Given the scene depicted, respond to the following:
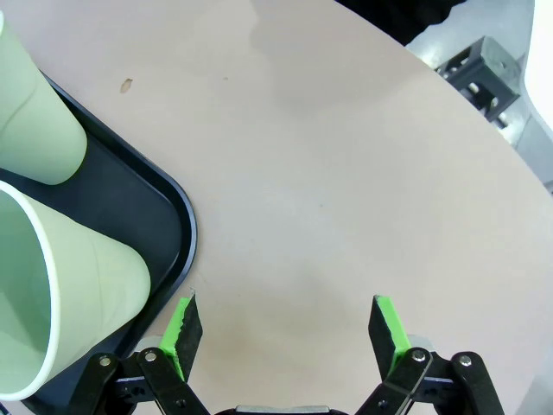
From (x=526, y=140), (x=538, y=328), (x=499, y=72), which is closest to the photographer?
(x=538, y=328)

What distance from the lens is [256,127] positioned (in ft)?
0.88

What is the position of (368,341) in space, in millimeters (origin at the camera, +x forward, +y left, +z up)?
(252, -78, -108)

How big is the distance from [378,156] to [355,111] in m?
0.05

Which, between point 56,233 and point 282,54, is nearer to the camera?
point 56,233

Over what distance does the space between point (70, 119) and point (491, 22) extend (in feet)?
8.02

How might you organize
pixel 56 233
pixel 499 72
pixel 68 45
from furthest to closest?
pixel 499 72, pixel 68 45, pixel 56 233

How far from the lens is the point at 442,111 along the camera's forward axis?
303mm

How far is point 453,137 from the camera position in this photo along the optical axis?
0.981 feet

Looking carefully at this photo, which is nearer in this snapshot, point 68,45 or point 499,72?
point 68,45

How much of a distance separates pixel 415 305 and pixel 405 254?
0.05 metres

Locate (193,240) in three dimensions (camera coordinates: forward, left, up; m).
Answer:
(0.236, 0.066, -0.018)

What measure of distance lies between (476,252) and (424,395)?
249 millimetres

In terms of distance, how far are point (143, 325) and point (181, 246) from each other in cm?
7.1

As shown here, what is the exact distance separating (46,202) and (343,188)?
27.2cm

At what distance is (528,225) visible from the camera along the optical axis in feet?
0.98

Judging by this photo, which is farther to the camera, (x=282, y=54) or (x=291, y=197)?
(x=282, y=54)

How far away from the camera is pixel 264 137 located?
0.882 ft

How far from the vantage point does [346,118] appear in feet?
0.93

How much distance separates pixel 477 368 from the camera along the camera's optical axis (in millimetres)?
79

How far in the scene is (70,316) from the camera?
91 millimetres

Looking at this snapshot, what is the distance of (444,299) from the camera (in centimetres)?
26.7

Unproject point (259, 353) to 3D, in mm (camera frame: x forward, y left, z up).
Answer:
(239, 16, -110)
